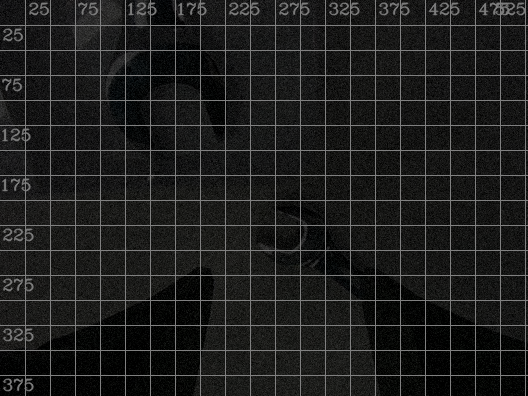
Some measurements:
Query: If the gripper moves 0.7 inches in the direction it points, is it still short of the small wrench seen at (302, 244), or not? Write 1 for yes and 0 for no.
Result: 1
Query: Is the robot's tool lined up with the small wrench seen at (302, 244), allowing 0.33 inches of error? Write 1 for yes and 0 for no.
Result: 0
